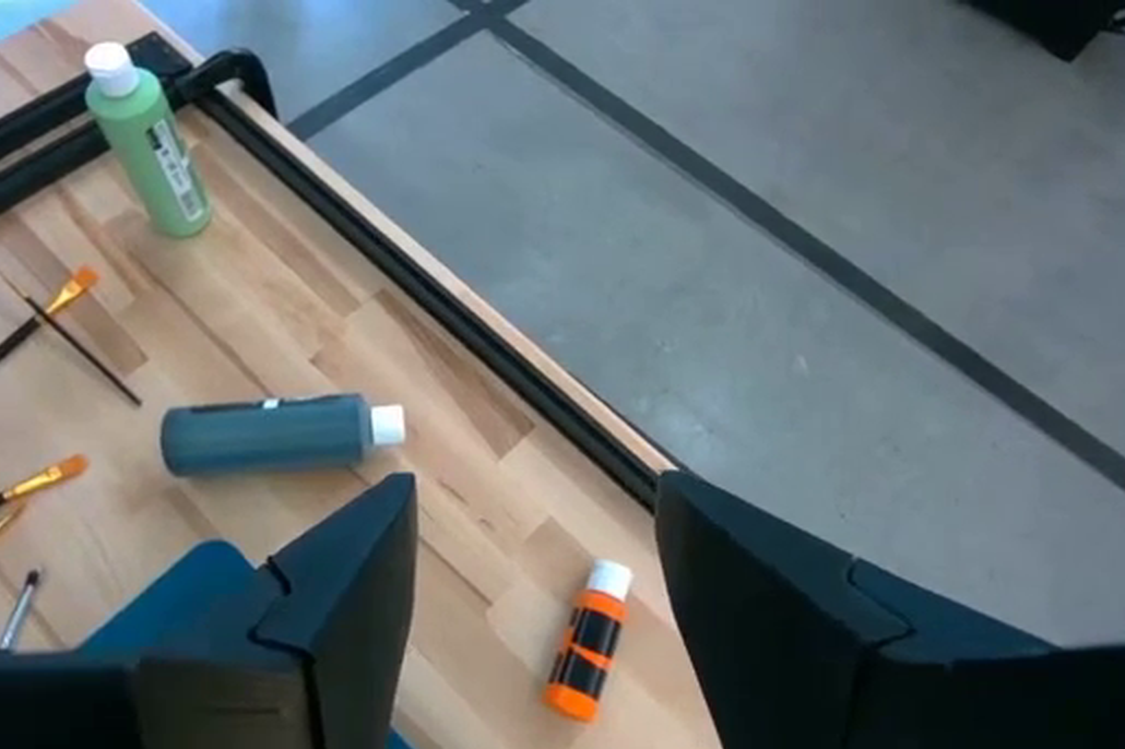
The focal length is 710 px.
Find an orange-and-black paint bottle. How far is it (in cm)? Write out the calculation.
Position in the image: (599, 614)
Edge pixels: (567, 714), (613, 562)
Size in pixels = sqrt((613 - 567)**2 + (714 - 562)**2) = 159 px
True size ~ 9.9 cm
Distance from the camera = focal length * true size / size in pixels = 710 * 9.9 / 159 = 44.2 cm
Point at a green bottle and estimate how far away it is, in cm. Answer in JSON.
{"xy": [127, 101], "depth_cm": 48.6}
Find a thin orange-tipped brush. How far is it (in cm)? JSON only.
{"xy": [84, 276], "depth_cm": 58.2}
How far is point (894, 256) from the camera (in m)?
1.756
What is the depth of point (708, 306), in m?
1.657
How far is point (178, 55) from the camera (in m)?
0.669
